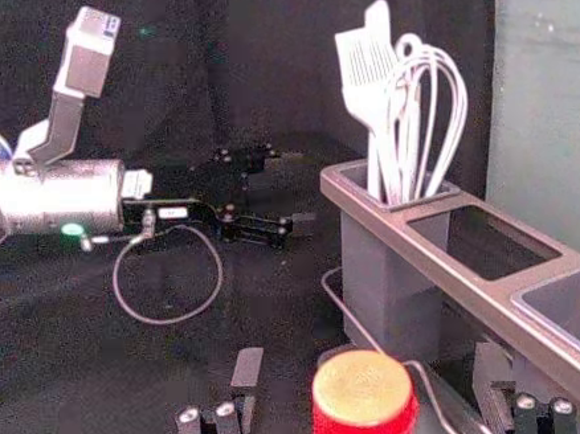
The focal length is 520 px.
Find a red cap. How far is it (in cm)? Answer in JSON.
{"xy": [364, 420], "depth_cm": 12.5}
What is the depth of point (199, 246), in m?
0.554
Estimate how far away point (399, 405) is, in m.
0.129
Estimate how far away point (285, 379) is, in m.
0.384
